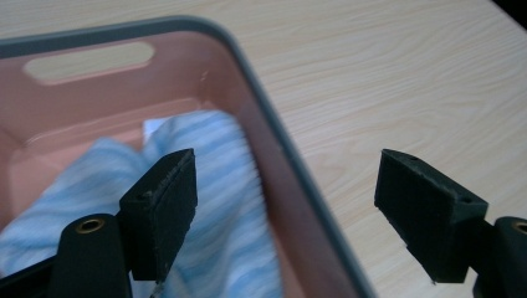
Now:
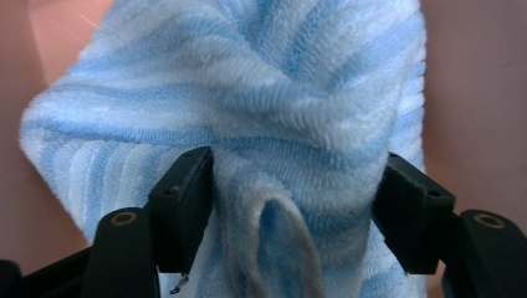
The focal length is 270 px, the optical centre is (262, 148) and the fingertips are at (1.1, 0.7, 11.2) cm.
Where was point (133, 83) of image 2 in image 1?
[76, 207]
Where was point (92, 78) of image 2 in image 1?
[50, 207]
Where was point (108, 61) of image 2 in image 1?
[62, 194]
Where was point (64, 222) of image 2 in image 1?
out of view
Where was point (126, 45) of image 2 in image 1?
[75, 183]
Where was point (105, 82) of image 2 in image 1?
[58, 209]
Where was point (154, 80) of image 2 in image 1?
[89, 204]
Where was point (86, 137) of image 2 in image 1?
[40, 247]
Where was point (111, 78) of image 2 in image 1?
[62, 206]
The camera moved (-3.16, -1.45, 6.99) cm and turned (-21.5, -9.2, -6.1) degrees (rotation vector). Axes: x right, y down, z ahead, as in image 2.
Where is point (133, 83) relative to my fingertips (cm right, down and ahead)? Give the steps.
In image 1: (76, 207)
Lens distortion: small
With the camera's turn undone = (76, 207) rotated by (21.5, 9.2, 6.1) degrees = (134, 87)
Parallax in y = 87 - 83 = 4 px, too small to triangulate
Estimated depth: about 10.6 cm
Right of the camera = (x - centre x) * depth / focal length = (133 - 262) * 10.6 / 270 = -5.1 cm
Down from the camera = (y - centre y) * depth / focal length = (83 - 148) * 10.6 / 270 = -2.6 cm
Offset = (right, down, depth) - fingertips = (-5.1, -2.6, 10.6) - (1.1, 0.7, 11.2) = (-6.2, -3.3, -0.6) cm
If I closed now, would that point be between the fingertips? no
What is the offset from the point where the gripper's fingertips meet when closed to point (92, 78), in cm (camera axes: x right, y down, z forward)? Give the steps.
In image 1: (50, 207)
Lens distortion: small, but there's too little parallax to triangulate reliably
Estimated depth: about 11.1 cm
Right of the camera = (x - centre x) * depth / focal length = (92 - 262) * 11.1 / 270 = -7.0 cm
Down from the camera = (y - centre y) * depth / focal length = (78 - 148) * 11.1 / 270 = -2.9 cm
Offset = (right, down, depth) - fingertips = (-7.0, -2.9, 11.1) - (1.1, 0.7, 11.2) = (-8.1, -3.6, -0.1) cm
If I closed now, would that point be between the fingertips? no
